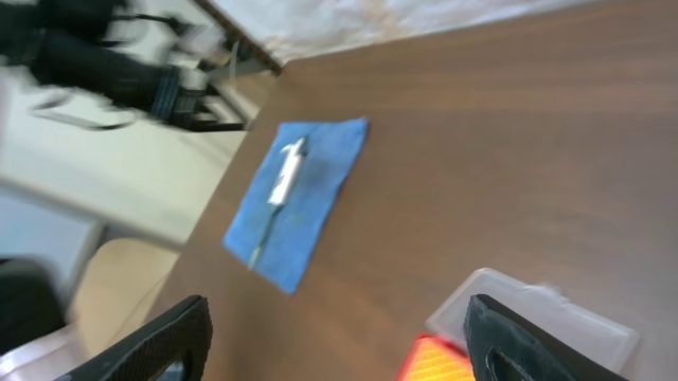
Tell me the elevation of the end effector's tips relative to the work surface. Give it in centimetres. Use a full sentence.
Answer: To bring its tips level with the work surface, the hand must descend 27.4 cm.
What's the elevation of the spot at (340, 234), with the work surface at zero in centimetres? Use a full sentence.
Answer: Relative to the work surface, the height of the spot at (340, 234) is 0.0 cm.
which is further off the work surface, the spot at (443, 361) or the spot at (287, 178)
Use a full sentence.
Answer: Of the spot at (443, 361) and the spot at (287, 178), the spot at (443, 361) is higher.
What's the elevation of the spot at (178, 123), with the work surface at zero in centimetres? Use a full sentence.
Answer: The spot at (178, 123) is 26.3 cm above the work surface.
